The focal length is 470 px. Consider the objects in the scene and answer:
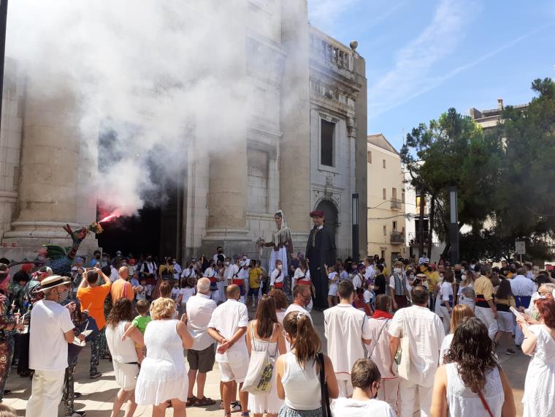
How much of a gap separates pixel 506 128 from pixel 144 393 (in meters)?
17.2

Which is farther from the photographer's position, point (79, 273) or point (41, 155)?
point (41, 155)

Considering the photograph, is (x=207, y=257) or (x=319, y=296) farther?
(x=207, y=257)

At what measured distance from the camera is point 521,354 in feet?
25.8

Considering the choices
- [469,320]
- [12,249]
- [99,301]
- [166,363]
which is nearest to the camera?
[469,320]

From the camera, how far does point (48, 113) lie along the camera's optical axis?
33.3 feet

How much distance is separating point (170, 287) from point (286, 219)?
12432 millimetres

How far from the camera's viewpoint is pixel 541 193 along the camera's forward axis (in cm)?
1658

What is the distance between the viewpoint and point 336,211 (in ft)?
66.4

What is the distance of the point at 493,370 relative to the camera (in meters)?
2.49

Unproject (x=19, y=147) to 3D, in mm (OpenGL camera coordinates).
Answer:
(-5839, 1379, -10594)

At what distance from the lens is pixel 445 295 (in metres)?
8.52

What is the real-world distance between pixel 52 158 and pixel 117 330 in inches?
271

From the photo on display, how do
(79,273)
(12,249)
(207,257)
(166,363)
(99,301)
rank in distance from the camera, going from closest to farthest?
1. (166,363)
2. (99,301)
3. (79,273)
4. (12,249)
5. (207,257)

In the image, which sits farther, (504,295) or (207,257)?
(207,257)

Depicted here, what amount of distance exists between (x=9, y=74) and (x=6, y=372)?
8211 mm

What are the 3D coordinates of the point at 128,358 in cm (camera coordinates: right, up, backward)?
(-139, -139, -435)

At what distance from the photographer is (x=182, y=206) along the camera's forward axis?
1459cm

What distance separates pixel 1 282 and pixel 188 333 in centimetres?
234

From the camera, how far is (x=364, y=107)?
22203 millimetres

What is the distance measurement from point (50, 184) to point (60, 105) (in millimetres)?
1749

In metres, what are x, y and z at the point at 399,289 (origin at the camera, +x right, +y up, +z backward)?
(2.42, -1.60, -9.31)

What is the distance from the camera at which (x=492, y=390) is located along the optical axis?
96.7 inches
